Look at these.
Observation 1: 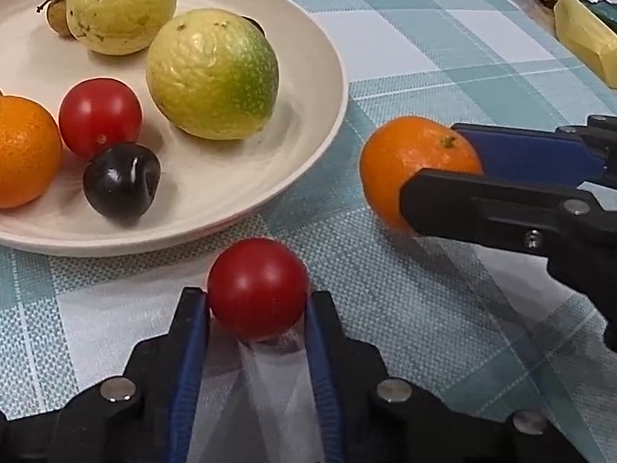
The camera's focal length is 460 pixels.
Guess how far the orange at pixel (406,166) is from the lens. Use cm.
about 12.7 cm
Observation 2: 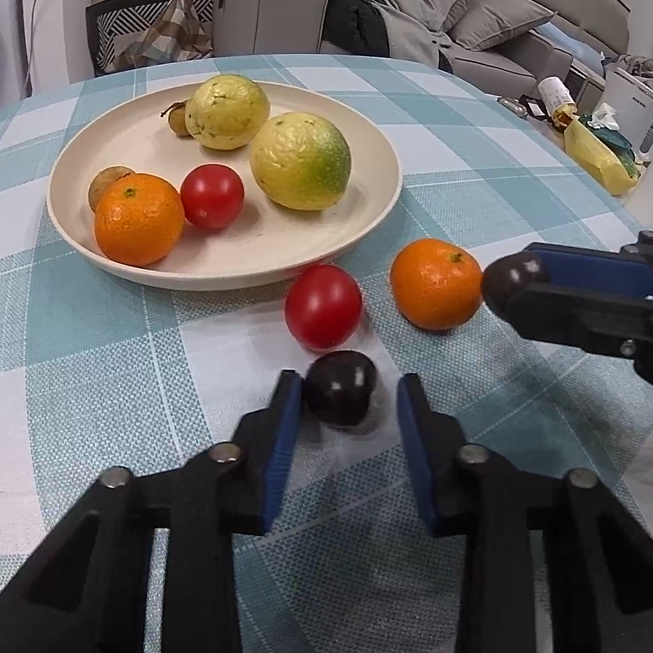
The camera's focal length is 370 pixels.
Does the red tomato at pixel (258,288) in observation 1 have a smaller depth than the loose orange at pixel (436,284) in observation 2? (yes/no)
yes
